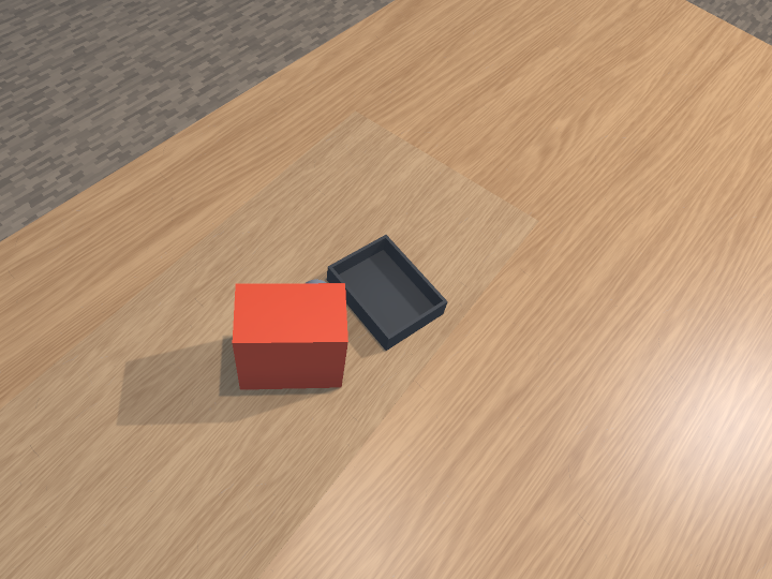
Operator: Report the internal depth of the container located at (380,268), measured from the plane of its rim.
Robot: 2.3 centimetres
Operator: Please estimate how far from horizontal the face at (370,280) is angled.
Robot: 0°
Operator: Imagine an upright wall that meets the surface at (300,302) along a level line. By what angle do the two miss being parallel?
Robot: 90°
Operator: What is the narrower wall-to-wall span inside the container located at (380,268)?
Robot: 7.6 centimetres
